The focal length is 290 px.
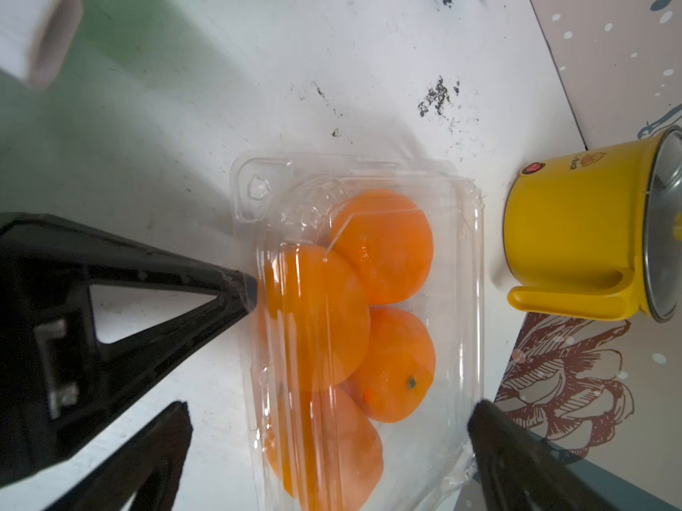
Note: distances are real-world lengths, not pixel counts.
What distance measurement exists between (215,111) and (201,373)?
15.0 centimetres

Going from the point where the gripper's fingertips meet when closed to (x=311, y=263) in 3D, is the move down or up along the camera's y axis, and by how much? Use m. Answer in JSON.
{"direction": "up", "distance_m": 0.046}

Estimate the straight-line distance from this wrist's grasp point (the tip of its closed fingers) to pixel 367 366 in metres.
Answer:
0.081

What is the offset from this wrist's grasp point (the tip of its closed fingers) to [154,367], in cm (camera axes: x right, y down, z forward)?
(-6.6, -1.1, 0.8)

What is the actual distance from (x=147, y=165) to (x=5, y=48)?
0.092m

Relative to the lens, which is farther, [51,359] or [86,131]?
[86,131]

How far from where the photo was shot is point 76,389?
87 mm

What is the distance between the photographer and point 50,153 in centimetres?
13.1

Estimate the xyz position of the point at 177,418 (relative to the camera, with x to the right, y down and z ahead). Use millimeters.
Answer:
(-50, 47, 87)

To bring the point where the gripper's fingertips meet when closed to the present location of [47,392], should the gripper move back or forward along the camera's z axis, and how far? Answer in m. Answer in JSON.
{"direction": "back", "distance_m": 0.019}

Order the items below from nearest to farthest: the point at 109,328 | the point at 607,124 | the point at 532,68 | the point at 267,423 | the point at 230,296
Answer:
the point at 230,296, the point at 109,328, the point at 267,423, the point at 532,68, the point at 607,124

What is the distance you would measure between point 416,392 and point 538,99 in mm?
389

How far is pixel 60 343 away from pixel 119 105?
0.121 m

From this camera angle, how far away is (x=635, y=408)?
0.324 m

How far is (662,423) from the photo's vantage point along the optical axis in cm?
30.4

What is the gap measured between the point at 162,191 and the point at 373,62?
0.611 ft

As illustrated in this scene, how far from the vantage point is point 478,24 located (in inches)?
11.97

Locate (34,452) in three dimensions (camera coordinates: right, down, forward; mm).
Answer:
(-85, 51, 77)

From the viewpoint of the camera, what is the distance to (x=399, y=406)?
0.617ft

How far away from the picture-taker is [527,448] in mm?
74

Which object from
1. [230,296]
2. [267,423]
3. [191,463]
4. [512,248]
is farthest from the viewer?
[512,248]

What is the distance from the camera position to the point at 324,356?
148 millimetres

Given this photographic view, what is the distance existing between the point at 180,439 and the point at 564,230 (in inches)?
13.52

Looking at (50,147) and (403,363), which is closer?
(50,147)

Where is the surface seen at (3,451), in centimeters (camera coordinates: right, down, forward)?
(-9.0, 4.9, 7.3)

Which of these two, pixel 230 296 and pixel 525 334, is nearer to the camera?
pixel 230 296

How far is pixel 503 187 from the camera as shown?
1.135 ft
